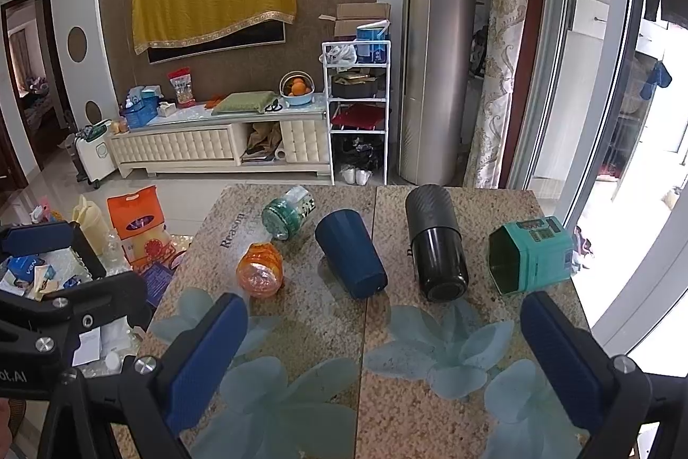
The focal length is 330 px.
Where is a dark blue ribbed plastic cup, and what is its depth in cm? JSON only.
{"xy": [342, 236], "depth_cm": 43.3}
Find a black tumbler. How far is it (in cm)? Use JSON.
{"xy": [434, 228], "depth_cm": 43.9}
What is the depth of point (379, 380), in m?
0.337
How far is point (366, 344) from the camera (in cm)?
37.6
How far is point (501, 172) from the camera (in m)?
1.710
